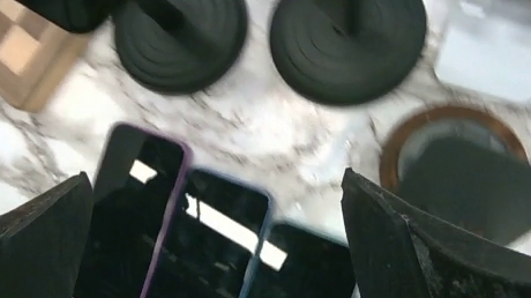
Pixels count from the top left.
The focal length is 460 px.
From the gripper's fingertips, which is farther away: the chessboard at (21,53) or the black phone stand at (182,27)? Return JSON. Answer: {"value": "chessboard"}
Which sideways direction is away from the brown disc for the gripper, left or right? Return JSON. Answer: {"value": "left"}
Looking from the brown disc in the image, is the chessboard at (21,53) up or down? Return JSON. Answer: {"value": "up"}
